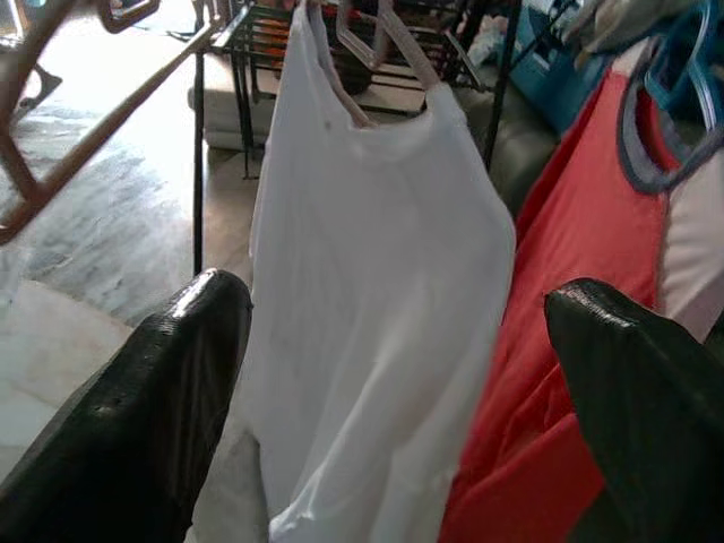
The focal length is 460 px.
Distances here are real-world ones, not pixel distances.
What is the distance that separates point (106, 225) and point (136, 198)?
13.6 cm

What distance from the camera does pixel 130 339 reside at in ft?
0.232

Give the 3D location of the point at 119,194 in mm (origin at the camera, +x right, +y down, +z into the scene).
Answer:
(-690, -210, 1293)

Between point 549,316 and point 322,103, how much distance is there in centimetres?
29.4

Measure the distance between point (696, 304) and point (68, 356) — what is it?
3.284ft

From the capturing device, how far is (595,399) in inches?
3.24

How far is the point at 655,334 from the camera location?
0.071 meters

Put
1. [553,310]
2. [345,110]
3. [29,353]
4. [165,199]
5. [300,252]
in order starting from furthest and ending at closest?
[165,199], [29,353], [300,252], [345,110], [553,310]

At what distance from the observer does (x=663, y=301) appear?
1.018ft

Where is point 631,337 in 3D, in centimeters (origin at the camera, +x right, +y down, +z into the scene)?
(4.3, 1.1, 7.3)

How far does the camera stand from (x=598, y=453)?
3.31 inches

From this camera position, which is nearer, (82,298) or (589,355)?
(589,355)

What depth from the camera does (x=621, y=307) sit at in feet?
0.267

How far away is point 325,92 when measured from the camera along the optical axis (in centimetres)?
35.0

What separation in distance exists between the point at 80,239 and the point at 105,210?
12.6 centimetres

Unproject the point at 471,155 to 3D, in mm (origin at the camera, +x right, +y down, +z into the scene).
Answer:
(58, -60, 246)

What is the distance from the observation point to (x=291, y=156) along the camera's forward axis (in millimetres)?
410

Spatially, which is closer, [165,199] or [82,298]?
[82,298]

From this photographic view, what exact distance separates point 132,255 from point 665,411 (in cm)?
121.6

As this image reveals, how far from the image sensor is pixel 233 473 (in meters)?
0.779

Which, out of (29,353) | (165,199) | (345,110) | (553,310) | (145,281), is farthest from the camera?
(165,199)

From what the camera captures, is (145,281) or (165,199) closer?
(145,281)

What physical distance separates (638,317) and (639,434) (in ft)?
0.062
